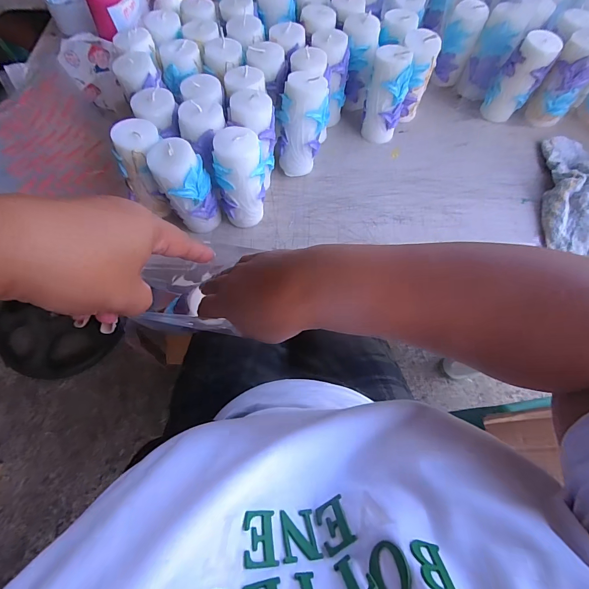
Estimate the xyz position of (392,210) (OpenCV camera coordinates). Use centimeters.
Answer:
(12.8, -11.0, 44.8)

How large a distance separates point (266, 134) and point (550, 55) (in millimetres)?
390

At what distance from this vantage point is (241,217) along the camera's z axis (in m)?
0.416

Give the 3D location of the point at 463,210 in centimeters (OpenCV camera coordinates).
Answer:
(22.1, -11.0, 45.0)

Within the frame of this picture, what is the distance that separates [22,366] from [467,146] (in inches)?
52.65

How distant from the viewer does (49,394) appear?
1.057 metres

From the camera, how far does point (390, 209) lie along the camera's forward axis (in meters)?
0.449

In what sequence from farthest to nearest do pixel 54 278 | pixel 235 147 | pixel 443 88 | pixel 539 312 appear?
pixel 443 88 → pixel 235 147 → pixel 539 312 → pixel 54 278

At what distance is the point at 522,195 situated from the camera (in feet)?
1.505

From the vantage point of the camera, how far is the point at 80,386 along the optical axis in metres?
1.050

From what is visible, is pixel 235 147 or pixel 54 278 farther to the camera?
pixel 235 147

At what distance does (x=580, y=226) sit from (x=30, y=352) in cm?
143.1

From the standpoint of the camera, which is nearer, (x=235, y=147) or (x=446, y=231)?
(x=235, y=147)

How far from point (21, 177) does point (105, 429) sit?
2.670ft

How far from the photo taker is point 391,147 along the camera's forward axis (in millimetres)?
497

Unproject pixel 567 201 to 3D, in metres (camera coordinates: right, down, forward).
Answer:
(0.346, -0.117, 0.434)

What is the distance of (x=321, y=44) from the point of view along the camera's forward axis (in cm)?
43.3

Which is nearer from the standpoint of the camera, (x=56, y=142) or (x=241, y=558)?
(x=241, y=558)

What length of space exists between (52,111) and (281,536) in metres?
0.612

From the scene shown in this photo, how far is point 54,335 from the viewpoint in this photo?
113.5cm

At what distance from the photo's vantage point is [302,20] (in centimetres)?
46.1

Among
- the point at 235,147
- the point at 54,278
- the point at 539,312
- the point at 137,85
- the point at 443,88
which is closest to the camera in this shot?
the point at 54,278

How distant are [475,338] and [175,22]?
21.23 inches
